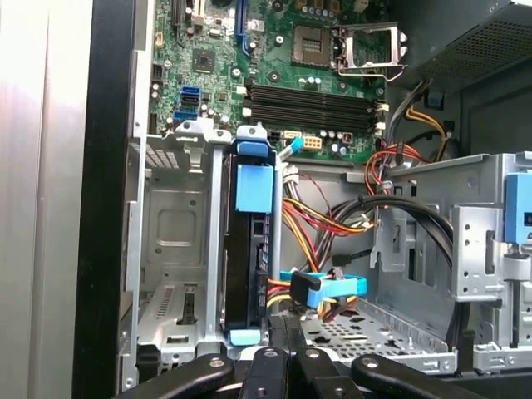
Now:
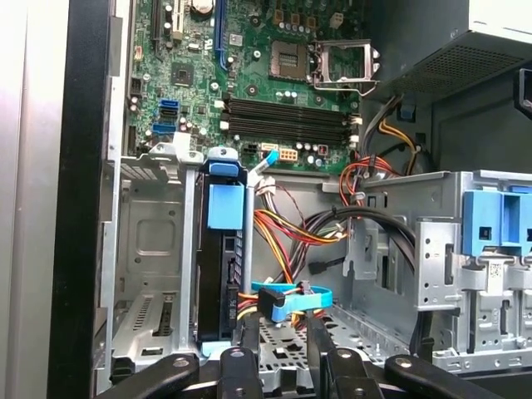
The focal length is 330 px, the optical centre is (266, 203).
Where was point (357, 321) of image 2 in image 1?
[385, 314]
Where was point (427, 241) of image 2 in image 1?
[467, 227]
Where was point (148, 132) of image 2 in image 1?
[169, 120]
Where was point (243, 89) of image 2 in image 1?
[266, 75]
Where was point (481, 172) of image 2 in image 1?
[526, 154]
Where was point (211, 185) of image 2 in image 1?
[239, 166]
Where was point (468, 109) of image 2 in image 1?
[502, 93]
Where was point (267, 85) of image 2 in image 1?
[289, 71]
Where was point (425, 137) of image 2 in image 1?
[453, 125]
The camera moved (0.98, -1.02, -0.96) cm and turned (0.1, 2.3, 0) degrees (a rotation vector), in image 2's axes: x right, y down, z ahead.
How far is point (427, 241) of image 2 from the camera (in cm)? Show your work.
Same point in image 1: (467, 227)
Lens distortion: small
Corrected for the turn = (467, 227) rotated by (-0.1, -2.3, 0) degrees = (449, 227)
Shift in x = 449 - 427 = 22 px
Pixels from centre = 449 - 266 = 183 px
Depth = (focal length * move right - pixels from centre * move ahead) / shift = (330 * 0.98 - 183 * (-0.96)) / 22 = (323.4 - (-175.68)) / 22 = 499.08 / 22 = 22.7 cm
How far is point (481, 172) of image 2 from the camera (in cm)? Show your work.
Same point in image 1: (526, 154)
Lens distortion: small
Corrected for the turn = (526, 154) rotated by (-0.1, -2.3, 0) degrees = (505, 156)
Shift in x = 505 - 481 = 24 px
Pixels from centre = 505 - 266 = 239 px
Depth = (focal length * move right - pixels from centre * move ahead) / shift = (330 * 0.98 - 239 * (-0.96)) / 24 = (323.4 - (-229.44)) / 24 = 552.84 / 24 = 23.0 cm
